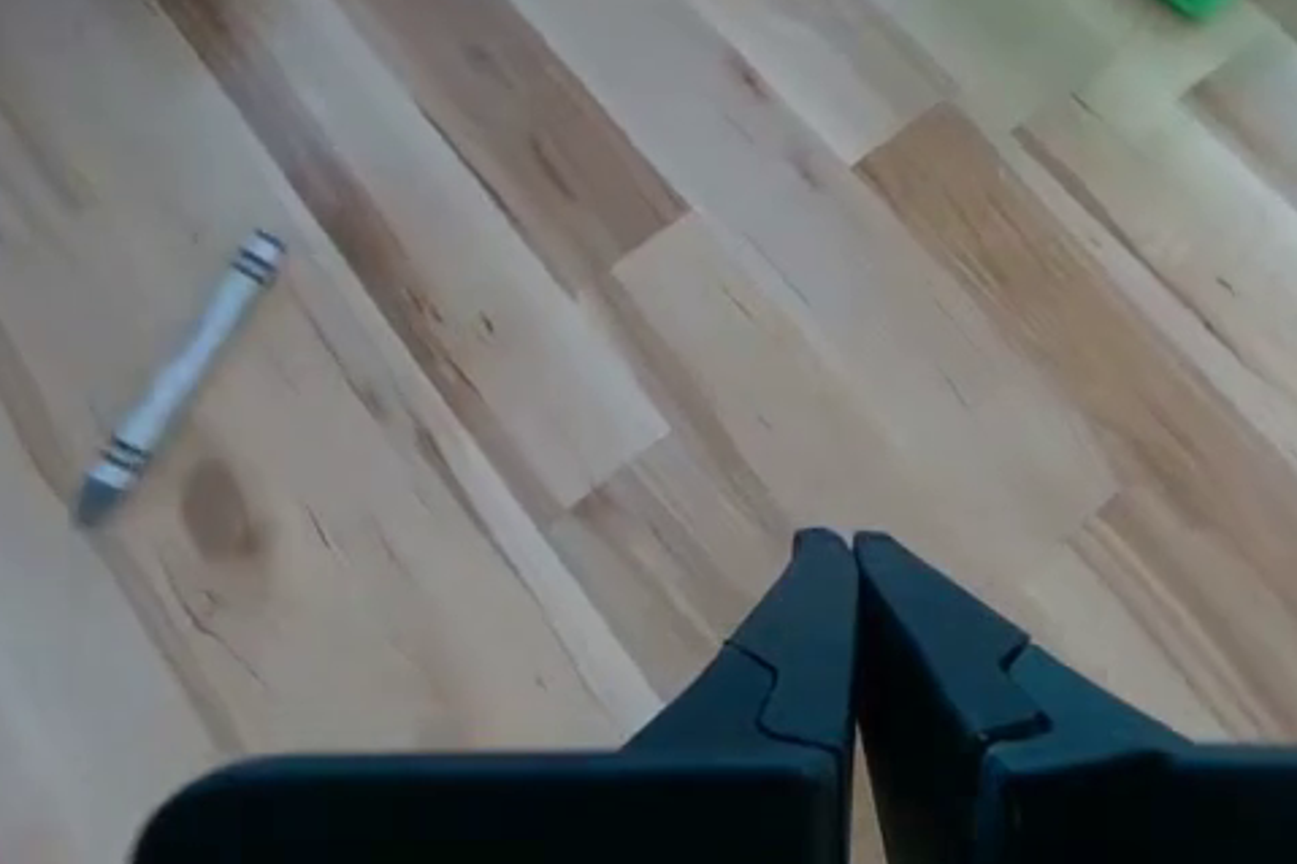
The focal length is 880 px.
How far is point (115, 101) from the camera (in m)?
0.270
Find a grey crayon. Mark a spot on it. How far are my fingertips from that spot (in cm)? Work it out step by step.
Where the fingertips would meet: at (862, 566), depth ≈ 10.9 cm
Grey crayon: at (253, 272), depth ≈ 25.3 cm
Ahead = object depth - fingertip depth = 25.3 - 10.9 = 14.4 cm
Right of the fingertips ≈ -16.3 cm
Down from the fingertips ≈ -6.0 cm
Straight-line distance = √(ahead² + right² + down²) = √(14.4² + (-16.3)² + (-6.0)²) = 22.6 cm
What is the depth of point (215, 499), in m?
0.235
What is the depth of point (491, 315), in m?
0.248
